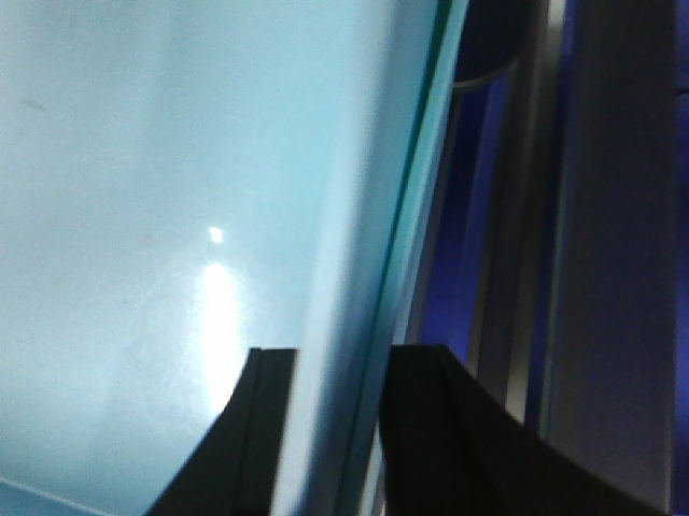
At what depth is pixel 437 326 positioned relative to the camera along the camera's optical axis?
8.26 inches

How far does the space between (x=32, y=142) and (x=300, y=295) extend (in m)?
0.119

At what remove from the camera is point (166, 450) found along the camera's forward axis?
7.34 inches

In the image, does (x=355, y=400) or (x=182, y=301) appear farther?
(x=182, y=301)

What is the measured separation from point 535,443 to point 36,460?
188 millimetres

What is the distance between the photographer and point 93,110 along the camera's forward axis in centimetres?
20.2

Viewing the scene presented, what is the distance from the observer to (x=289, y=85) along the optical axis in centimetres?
18.8

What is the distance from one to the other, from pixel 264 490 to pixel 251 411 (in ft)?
0.055

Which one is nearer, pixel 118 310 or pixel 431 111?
pixel 431 111

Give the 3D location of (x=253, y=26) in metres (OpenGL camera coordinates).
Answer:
(-0.032, 0.077, -0.192)

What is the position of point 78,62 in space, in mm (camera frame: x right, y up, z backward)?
(-100, 67, -203)

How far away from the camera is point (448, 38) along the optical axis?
10.1 centimetres

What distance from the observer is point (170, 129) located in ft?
0.638

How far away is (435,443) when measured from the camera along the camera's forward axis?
8.0 centimetres

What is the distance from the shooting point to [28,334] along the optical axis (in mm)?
195

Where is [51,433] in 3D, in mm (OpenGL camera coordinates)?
(-104, -69, -191)

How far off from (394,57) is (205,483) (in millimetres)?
68

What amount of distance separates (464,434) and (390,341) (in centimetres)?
2.0

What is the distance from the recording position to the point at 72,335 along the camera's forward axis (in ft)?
0.636

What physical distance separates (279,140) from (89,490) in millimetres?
140
